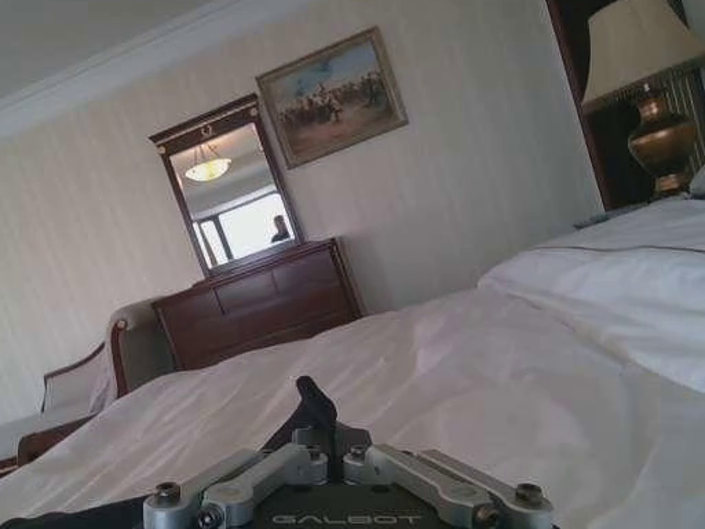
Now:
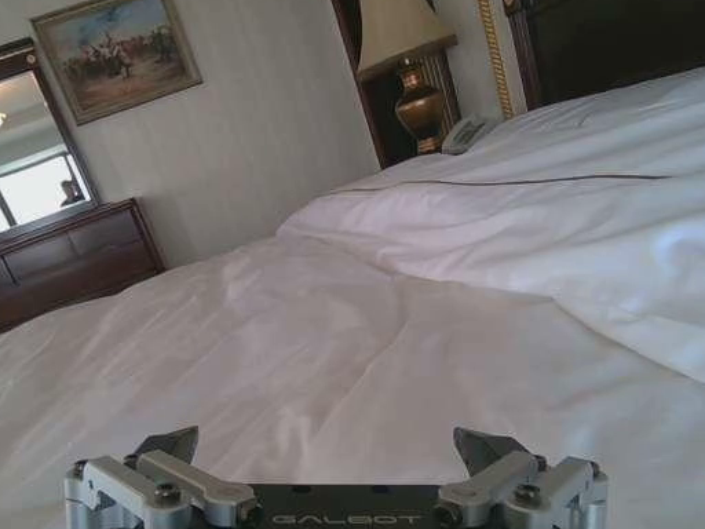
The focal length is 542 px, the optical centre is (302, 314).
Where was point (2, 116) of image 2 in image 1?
[227, 161]
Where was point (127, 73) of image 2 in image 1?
[336, 119]
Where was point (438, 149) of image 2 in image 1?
[684, 187]
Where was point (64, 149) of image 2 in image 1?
[276, 189]
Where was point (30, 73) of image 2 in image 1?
[252, 125]
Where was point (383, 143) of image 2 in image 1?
[609, 182]
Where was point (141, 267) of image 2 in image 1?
[337, 305]
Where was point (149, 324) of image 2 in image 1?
[332, 386]
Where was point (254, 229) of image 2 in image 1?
[452, 271]
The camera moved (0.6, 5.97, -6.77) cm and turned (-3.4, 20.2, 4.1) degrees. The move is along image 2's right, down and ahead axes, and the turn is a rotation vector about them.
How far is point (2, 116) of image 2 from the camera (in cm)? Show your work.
In image 1: (227, 161)
Lens distortion: small
Without the rotation = (227, 161) rotated by (3.4, -20.2, -4.1) degrees = (-5, 117)
Disparity in x = -5 - 2 = -7 px, too small to triangulate
Depth by eye ~ 308.2 cm
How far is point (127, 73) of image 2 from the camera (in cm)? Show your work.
In image 1: (336, 119)
Lens distortion: small
Without the rotation = (336, 119) rotated by (3.4, -20.2, -4.1) degrees = (122, 76)
Disparity in x = 122 - 127 = -5 px, too small to triangulate
Depth by eye ~ 319.8 cm
